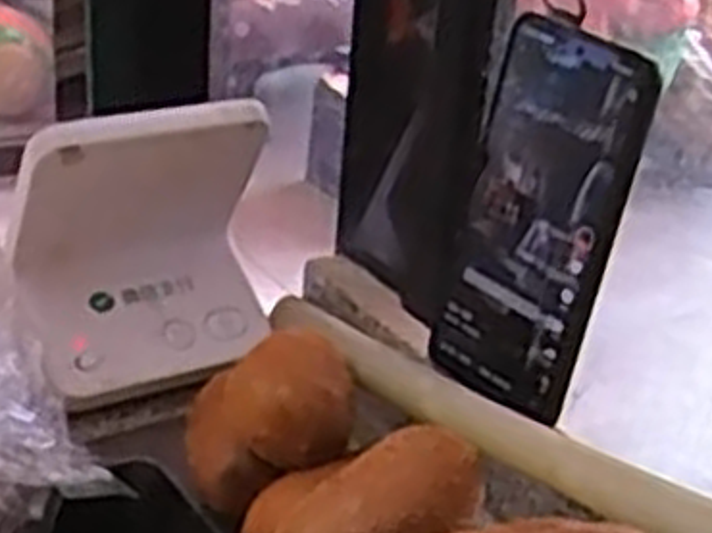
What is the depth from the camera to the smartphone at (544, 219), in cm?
56.6
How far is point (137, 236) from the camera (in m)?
0.60
